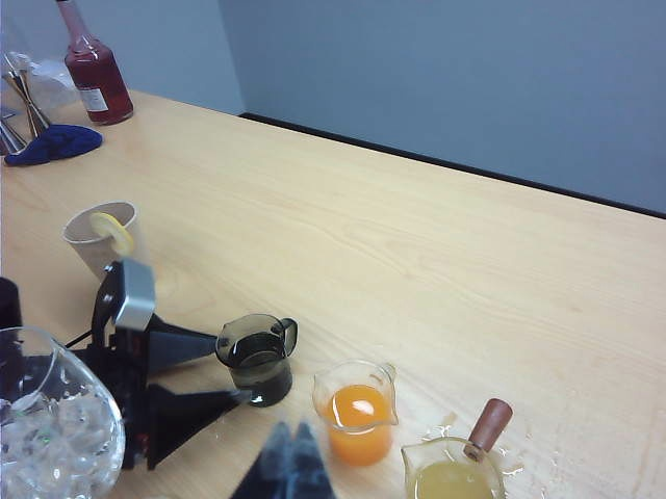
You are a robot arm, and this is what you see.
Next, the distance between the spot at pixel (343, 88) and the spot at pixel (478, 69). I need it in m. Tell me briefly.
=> Close to 0.63 m.
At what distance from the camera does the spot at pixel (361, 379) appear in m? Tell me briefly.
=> Depth: 0.37 m.
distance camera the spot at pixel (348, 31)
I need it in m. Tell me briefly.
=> Around 1.86 m.
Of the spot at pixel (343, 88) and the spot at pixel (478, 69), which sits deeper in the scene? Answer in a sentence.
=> It would be the spot at pixel (343, 88).
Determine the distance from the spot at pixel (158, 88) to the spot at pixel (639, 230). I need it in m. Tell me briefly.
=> Just about 2.03 m.
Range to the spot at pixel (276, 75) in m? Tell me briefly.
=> Approximately 2.27 m.
